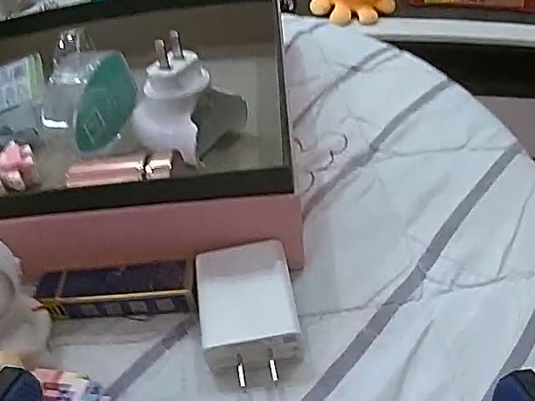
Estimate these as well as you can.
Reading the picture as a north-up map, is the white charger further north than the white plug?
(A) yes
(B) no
(B) no
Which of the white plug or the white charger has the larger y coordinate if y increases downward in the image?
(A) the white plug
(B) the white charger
(B) the white charger
